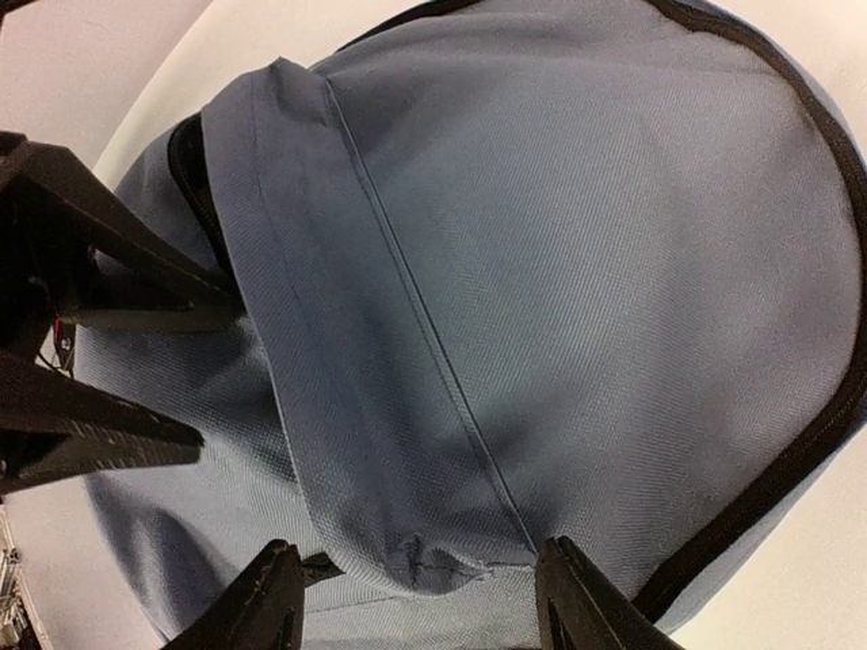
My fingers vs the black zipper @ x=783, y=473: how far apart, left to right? The sideways correction needed to align the end effector with the black zipper @ x=783, y=473 is 12.0 cm right.
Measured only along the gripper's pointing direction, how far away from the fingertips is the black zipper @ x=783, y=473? Along the gripper's pointing direction, the black zipper @ x=783, y=473 lies ahead of the fingertips by 2.4 cm.
